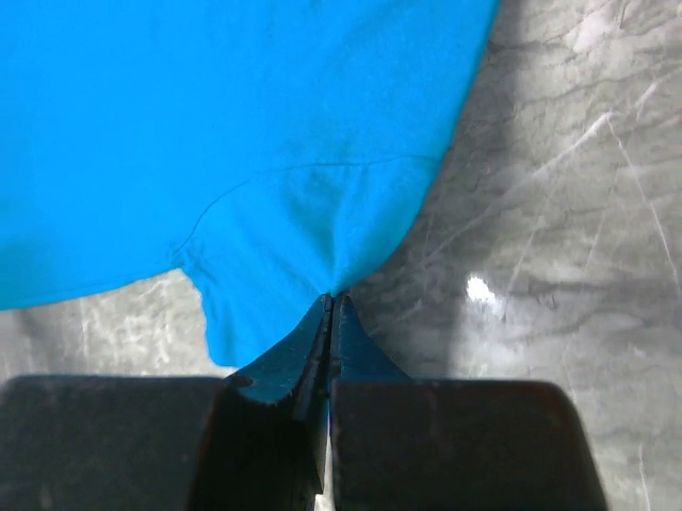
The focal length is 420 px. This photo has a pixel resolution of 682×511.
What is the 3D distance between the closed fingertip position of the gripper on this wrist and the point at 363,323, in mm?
75

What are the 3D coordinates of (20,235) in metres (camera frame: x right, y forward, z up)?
(-0.308, 0.388, 0.016)

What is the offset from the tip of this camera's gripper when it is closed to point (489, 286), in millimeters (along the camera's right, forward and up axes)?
(66, 31, 4)

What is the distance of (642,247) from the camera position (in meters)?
0.147

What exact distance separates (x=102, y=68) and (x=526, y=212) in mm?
297

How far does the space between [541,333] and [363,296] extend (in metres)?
0.086

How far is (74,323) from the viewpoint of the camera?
1.374ft

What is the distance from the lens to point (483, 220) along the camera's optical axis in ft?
0.578

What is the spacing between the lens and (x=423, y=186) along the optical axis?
0.181 m

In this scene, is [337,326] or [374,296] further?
[374,296]

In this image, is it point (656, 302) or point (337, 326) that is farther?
point (656, 302)

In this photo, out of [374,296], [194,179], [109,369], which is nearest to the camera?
[374,296]

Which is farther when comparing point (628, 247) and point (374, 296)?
point (374, 296)

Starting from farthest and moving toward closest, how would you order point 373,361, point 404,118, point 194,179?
point 194,179 → point 404,118 → point 373,361

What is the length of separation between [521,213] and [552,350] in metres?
0.058

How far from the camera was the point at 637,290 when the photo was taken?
151 mm

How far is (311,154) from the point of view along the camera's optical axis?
214 millimetres

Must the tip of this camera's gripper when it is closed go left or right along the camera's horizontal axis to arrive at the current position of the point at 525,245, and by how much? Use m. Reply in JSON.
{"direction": "right", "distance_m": 0.076}

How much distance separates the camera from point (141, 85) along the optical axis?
0.901 feet

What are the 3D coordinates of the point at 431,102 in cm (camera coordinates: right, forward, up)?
(3.4, 17.3, 6.2)

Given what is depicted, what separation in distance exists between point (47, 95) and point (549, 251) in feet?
1.259

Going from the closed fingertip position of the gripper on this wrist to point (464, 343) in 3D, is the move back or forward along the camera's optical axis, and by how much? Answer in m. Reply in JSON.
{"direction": "forward", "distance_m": 0.043}

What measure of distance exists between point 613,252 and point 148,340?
335mm

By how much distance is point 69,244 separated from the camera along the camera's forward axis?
14.25 inches

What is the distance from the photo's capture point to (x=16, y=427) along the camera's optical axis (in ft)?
0.103

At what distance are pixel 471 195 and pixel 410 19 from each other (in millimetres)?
76

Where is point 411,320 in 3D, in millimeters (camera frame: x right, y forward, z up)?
(30, 205, -33)
